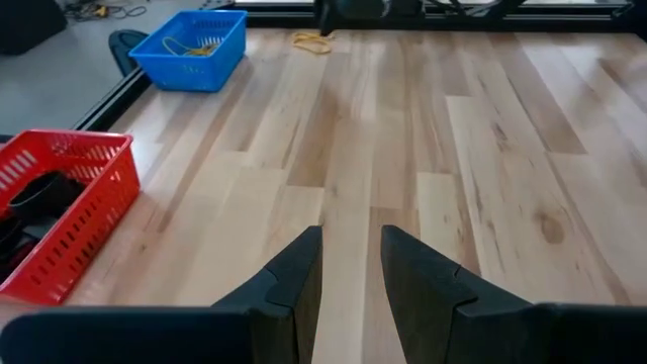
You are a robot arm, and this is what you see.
### how far left or right do the fingers have to go to be in line with the red basket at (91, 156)
Left: 231mm

### After a 290mm push forward along its pointing axis, is the end effector still shy of the red basket? Return a boolean.
False

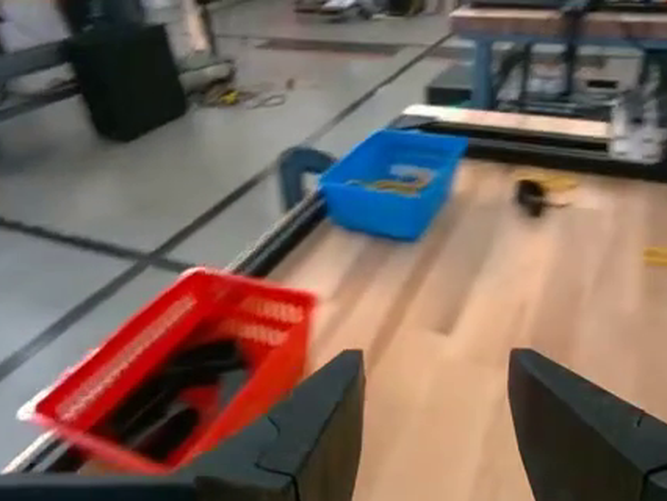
### how far left or right do the fingers have to go to be in line with the red basket at (216, 306)
Left: 149mm

### After a 600mm push forward along its pointing axis, is the end effector still shy of the blue basket at (378, 212)? Return a boolean.
False

